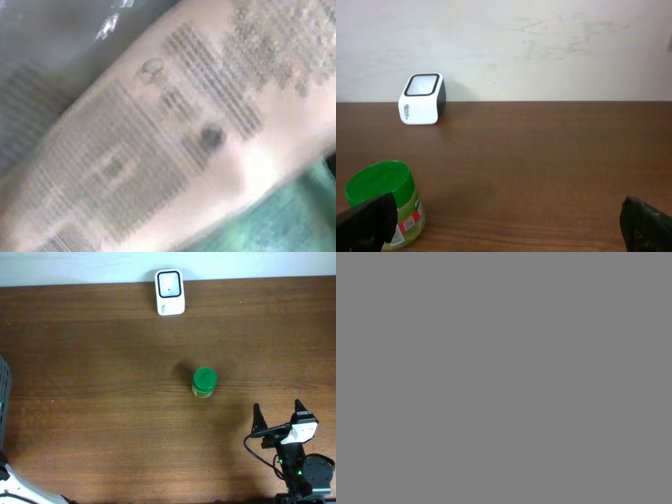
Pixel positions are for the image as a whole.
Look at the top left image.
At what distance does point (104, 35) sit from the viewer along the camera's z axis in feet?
0.510

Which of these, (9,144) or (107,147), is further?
(9,144)

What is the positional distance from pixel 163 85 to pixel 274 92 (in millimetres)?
32

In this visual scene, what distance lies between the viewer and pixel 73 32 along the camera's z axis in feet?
0.517

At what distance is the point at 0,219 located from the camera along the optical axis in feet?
0.495

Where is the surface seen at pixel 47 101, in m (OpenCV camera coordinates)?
(-0.038, -0.008, 0.167)

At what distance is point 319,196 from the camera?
0.161 meters

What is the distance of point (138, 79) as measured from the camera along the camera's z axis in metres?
0.145

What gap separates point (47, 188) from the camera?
0.490 ft

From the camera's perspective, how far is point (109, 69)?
152 millimetres

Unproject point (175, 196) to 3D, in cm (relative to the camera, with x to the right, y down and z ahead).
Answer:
(0.3, 2.1, 14.4)

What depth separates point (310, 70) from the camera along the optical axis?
135 millimetres

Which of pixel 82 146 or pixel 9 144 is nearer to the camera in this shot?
pixel 82 146

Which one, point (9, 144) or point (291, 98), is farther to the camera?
point (9, 144)

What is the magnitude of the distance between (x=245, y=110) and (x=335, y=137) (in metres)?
0.028

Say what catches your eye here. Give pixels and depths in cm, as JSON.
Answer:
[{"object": "white Pantene tube", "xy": [218, 101], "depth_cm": 14.1}]

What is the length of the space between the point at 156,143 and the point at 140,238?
29 millimetres
